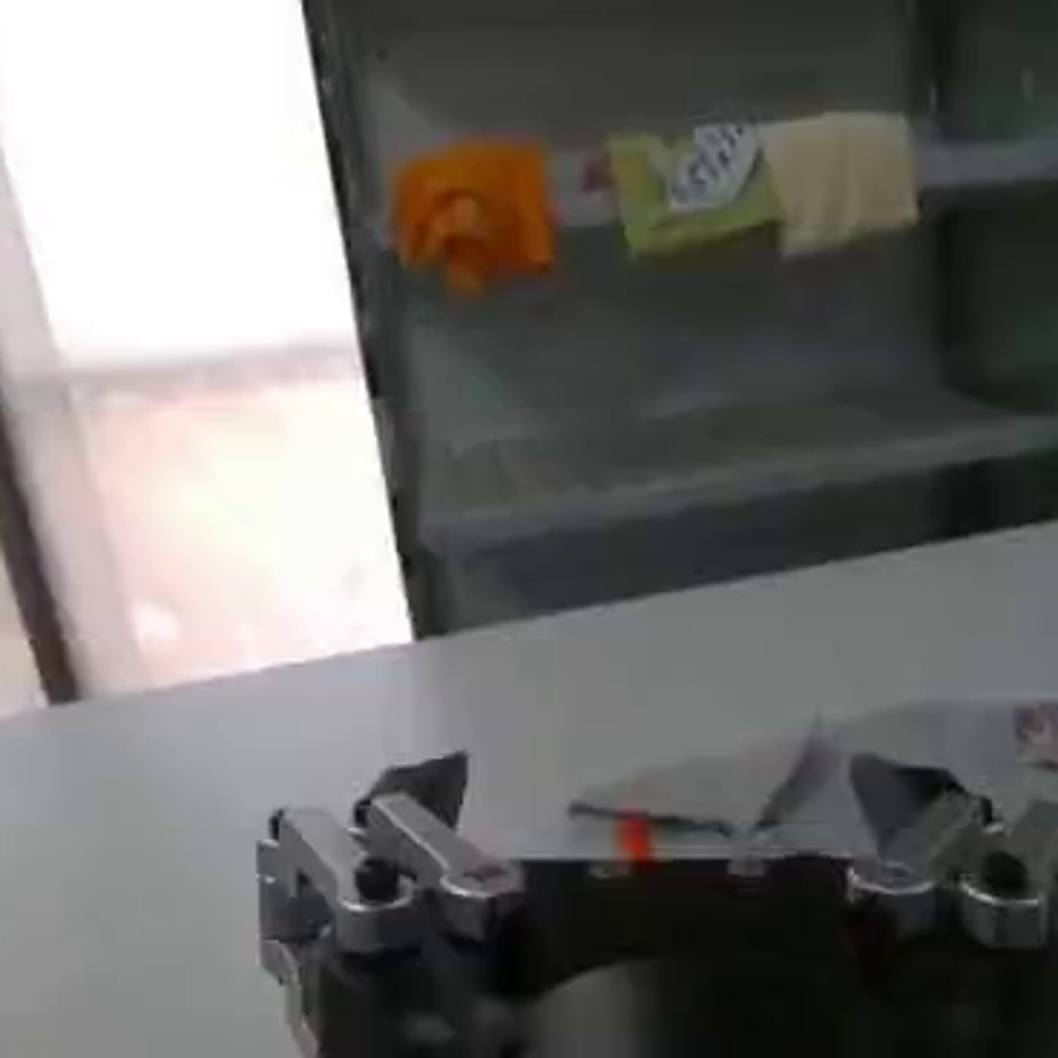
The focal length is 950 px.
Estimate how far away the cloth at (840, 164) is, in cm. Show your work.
True span ~ 15.5 cm
Edge pixels: (832, 113), (853, 240)
Span in the image = sqrt((853 - 832)**2 + (240 - 113)**2) = 129 px
Depth = focal length * true span / span in the image = 950 * 15.5 / 129 = 114.1 cm
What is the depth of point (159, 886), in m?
0.41
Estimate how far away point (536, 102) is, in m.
1.45
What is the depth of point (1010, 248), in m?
1.40
